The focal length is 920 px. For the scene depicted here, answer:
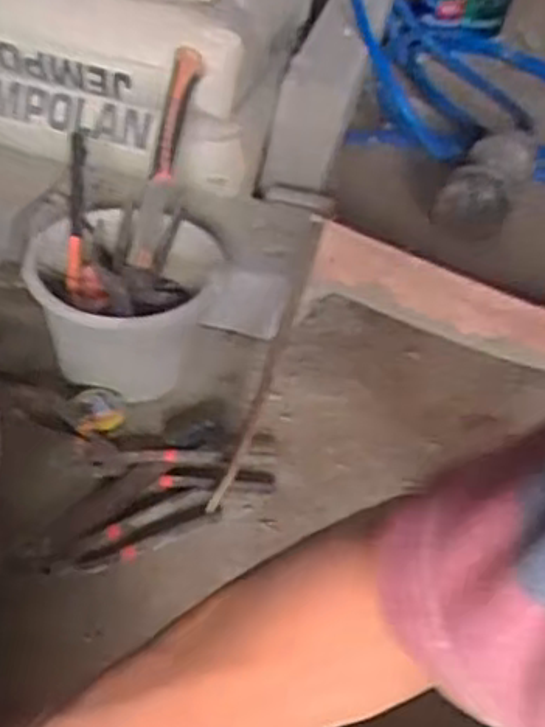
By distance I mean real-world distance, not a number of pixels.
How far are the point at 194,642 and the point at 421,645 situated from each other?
123mm

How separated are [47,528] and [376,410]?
455 millimetres

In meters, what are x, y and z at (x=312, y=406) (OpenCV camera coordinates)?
(0.048, 0.057, 1.171)

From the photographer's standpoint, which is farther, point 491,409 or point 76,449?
point 491,409

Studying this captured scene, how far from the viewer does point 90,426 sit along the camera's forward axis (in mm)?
1042

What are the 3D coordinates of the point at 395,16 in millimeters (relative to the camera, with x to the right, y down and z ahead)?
(194, -571, 1757)

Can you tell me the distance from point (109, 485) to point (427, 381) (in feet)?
1.49

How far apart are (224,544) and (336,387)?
305 millimetres

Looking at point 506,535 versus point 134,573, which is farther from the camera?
point 134,573

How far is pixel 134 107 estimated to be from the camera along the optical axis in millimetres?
1269

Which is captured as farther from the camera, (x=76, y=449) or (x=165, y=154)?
(x=165, y=154)

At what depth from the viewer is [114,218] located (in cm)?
118.8

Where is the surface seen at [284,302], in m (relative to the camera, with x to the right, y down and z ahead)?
(0.012, -0.070, 1.198)

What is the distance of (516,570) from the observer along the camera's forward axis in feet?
0.98

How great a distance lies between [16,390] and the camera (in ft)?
3.54

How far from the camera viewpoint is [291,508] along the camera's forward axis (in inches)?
41.02

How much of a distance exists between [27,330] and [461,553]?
0.95m

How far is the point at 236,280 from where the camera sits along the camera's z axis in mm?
1157

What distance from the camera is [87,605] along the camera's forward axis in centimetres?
89.9

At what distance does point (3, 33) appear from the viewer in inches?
47.92

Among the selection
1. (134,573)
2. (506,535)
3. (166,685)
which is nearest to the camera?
(506,535)

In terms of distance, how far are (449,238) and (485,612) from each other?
119.5 cm

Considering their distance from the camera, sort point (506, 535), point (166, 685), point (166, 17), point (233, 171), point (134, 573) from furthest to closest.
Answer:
point (233, 171)
point (166, 17)
point (134, 573)
point (166, 685)
point (506, 535)
